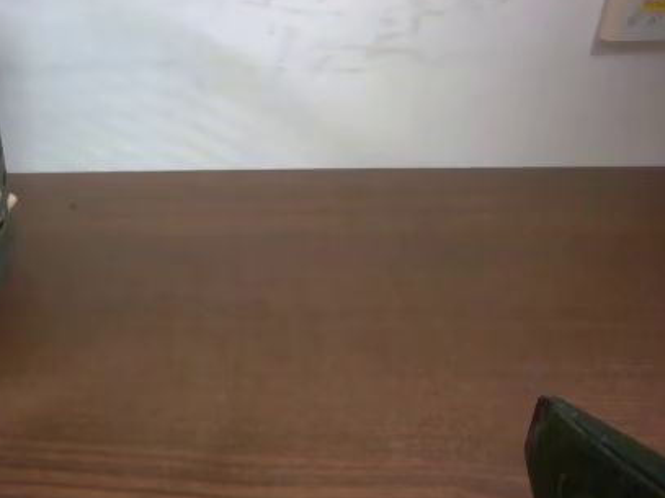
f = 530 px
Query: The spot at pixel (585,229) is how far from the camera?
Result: 20.6 inches.
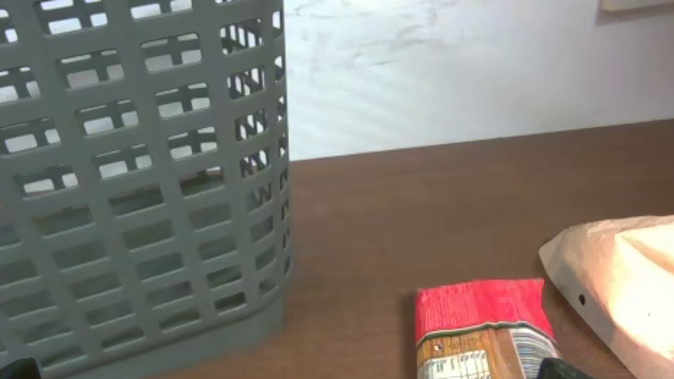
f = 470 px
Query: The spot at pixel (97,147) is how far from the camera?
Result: 8.3 inches.
